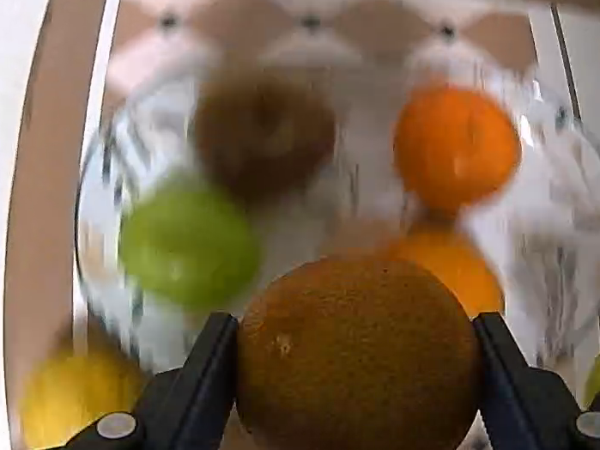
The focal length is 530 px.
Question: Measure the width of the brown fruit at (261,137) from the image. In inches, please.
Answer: Around 2.5 inches.

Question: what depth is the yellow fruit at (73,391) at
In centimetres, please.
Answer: Around 17.9 centimetres.

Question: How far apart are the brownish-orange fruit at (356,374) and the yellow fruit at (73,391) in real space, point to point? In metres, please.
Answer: Around 0.151 metres.

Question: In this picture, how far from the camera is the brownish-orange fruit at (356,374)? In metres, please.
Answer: Around 0.091 metres.

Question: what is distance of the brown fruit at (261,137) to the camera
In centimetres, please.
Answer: Around 20.8 centimetres.

